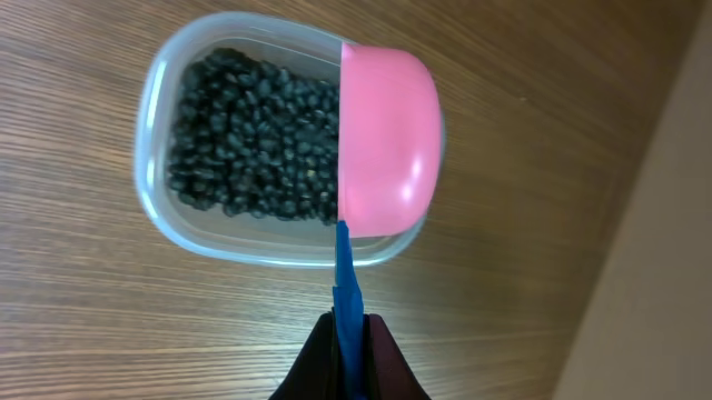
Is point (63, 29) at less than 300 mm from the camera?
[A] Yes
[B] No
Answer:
A
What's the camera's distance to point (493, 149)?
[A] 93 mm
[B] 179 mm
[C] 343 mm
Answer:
C
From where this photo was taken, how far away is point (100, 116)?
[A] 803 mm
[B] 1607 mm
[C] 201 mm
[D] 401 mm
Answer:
C
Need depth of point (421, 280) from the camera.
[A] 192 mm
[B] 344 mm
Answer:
B
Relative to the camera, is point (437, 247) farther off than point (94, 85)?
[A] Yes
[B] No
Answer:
A
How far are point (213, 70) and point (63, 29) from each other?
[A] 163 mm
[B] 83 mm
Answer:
B
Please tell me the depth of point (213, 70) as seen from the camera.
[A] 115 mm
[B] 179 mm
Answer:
B
